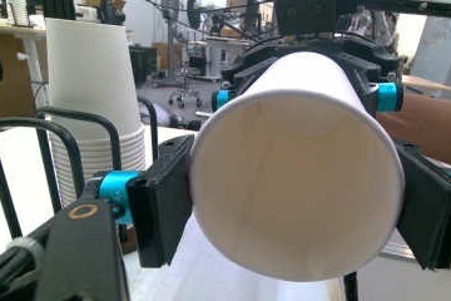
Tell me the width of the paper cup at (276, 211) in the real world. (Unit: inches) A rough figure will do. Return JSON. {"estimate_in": 3}
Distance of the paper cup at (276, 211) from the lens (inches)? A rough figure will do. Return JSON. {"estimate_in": 5}
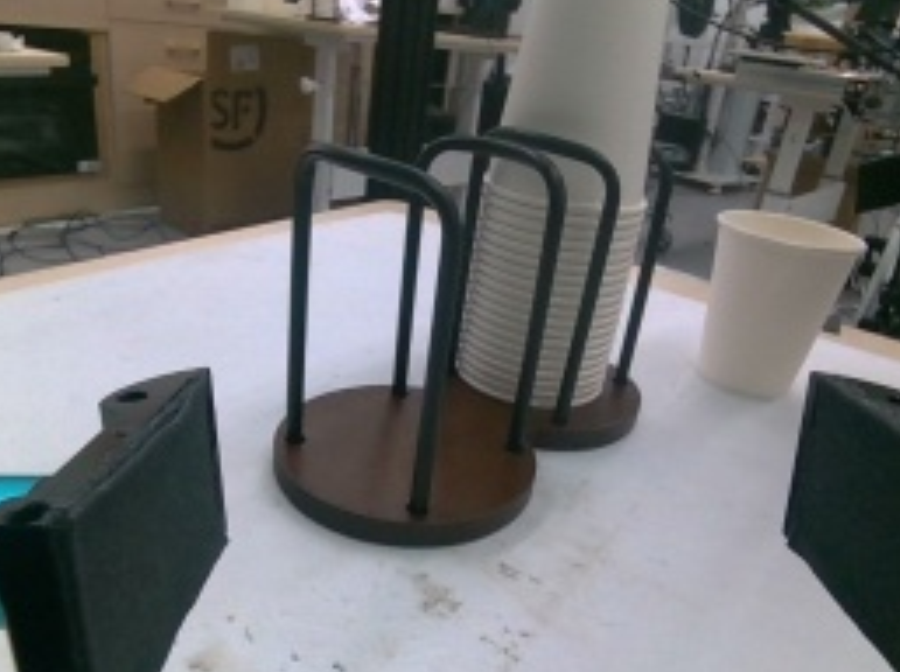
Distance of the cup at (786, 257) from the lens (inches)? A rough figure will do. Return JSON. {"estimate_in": 15}
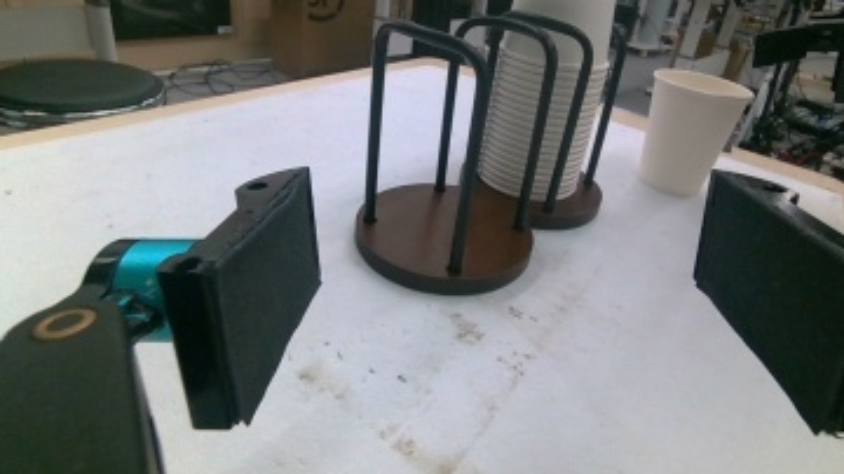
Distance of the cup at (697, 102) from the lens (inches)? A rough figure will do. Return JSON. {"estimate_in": 15}
